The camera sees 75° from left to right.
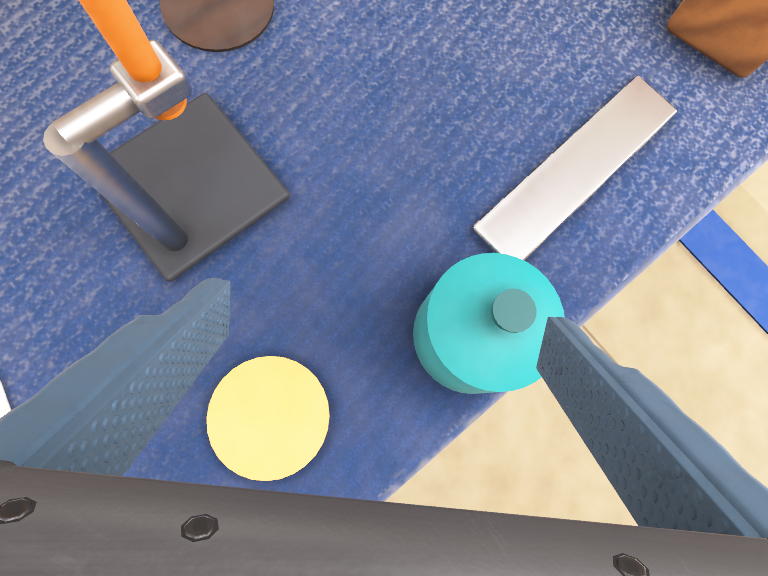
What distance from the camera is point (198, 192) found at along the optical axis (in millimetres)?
406

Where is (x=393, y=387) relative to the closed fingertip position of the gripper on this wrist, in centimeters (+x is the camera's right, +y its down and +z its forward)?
(0.6, 6.2, 18.2)

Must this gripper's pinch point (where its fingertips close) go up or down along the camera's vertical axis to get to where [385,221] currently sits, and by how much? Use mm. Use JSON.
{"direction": "up", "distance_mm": 71}

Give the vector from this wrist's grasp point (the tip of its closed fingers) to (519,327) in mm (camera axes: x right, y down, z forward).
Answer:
(77, 7, 84)

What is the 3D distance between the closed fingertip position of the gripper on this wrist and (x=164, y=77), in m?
0.162

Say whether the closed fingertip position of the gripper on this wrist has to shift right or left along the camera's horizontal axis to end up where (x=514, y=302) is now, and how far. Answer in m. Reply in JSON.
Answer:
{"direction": "right", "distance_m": 0.075}

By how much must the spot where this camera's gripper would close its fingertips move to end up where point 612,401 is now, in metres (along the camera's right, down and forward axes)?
(0.065, 0.018, -0.061)

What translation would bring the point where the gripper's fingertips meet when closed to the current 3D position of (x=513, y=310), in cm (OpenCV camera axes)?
(7.4, -0.2, 8.6)

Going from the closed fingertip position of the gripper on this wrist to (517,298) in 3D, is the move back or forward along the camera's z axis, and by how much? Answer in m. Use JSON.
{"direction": "forward", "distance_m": 0.087}

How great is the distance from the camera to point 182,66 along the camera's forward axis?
43.9cm

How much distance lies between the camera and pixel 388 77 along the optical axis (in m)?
0.450

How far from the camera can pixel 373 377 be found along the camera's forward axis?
0.390m

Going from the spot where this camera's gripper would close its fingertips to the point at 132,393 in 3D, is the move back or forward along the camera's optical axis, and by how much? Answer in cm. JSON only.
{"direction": "back", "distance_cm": 8.5}

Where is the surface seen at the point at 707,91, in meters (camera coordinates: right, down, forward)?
(0.301, -0.183, 0.468)

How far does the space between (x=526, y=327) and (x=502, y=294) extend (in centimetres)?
2.3

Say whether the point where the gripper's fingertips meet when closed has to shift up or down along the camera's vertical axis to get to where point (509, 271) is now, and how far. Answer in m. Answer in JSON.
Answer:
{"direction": "up", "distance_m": 0.026}

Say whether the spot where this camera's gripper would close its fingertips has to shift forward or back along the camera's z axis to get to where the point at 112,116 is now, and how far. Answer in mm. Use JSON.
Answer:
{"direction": "forward", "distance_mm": 36}

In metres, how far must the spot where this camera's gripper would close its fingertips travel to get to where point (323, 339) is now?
0.195

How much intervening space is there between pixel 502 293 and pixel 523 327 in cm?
2.3

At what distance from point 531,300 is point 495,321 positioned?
25mm
